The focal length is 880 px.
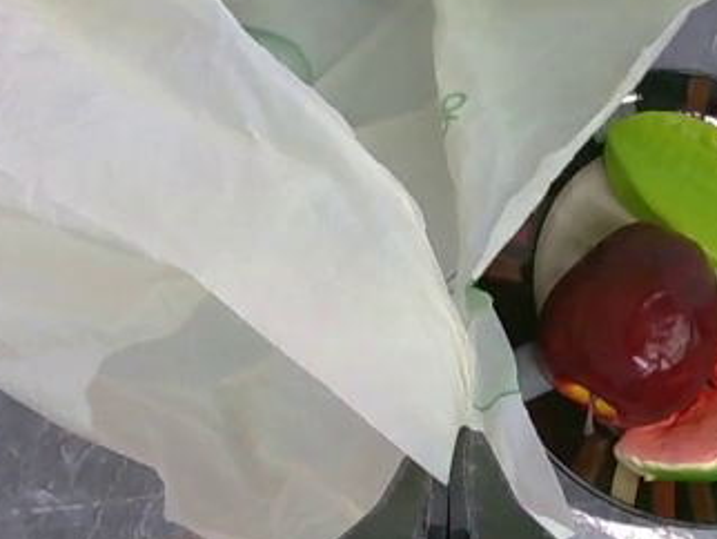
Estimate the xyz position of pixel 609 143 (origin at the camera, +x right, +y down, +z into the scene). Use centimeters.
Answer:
(11.8, -5.9, 40.6)

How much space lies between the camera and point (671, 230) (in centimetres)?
37.0

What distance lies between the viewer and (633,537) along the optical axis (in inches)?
15.32

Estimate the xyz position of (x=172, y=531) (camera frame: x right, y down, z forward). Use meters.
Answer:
(-0.078, 0.111, 0.370)

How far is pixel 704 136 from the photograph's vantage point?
0.39 metres

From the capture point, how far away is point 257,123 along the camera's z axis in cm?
18.0

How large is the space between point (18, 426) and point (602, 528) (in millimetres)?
260

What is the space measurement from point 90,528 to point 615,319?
0.765 feet

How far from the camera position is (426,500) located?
110 mm

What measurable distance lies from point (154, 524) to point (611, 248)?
225 mm

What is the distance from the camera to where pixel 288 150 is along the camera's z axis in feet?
0.58

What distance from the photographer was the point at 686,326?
0.34 m

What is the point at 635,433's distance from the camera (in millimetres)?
374

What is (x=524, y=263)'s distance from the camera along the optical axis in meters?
0.40

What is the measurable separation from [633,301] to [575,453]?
0.08 meters

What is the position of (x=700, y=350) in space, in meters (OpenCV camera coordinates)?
(0.139, 0.033, 0.342)
